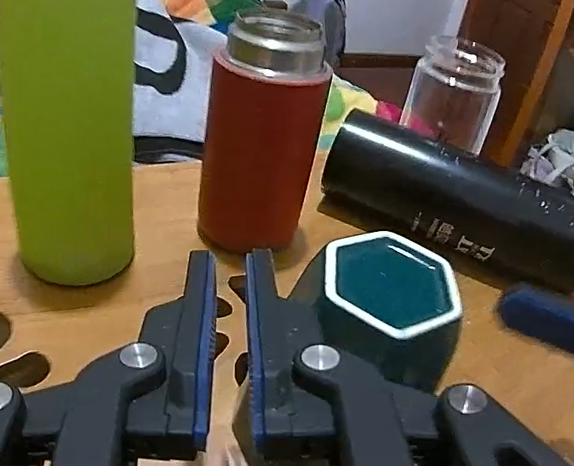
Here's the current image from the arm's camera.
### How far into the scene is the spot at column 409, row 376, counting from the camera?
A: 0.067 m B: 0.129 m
B: 0.129 m

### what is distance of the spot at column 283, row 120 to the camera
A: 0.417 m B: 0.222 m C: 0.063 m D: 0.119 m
B: 0.222 m

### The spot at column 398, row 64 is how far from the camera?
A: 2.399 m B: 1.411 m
A: 2.399 m

